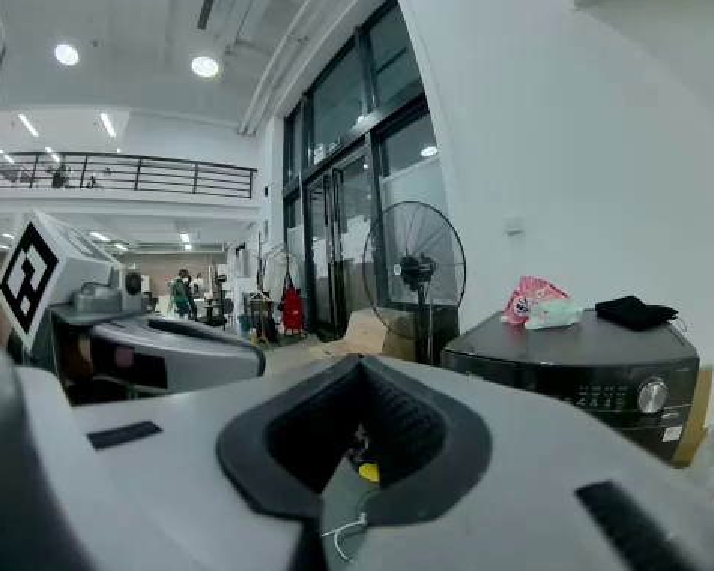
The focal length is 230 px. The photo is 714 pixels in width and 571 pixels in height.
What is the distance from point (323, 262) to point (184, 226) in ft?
12.764

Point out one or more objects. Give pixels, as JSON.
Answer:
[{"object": "machine", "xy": [582, 377]}]

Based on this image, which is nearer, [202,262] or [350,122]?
[350,122]

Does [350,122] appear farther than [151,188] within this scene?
No

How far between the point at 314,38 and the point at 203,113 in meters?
3.072

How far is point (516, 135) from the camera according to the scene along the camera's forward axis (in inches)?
36.22

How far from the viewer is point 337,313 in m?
2.940

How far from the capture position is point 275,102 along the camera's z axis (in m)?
3.575

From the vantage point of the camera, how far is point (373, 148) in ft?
7.123

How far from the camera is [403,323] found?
1.726m

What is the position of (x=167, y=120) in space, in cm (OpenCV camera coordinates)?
(-425.4, -341.2, 328.4)

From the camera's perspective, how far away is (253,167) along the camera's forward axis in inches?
175.35

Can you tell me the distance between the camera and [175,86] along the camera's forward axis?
264.4 centimetres

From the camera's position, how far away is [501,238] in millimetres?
1126

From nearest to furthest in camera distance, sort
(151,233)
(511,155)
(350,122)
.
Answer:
1. (511,155)
2. (350,122)
3. (151,233)

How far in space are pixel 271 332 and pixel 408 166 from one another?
2814 mm

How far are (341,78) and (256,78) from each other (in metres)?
2.098

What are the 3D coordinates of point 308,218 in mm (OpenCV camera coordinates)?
(-755, -1028, 3366)
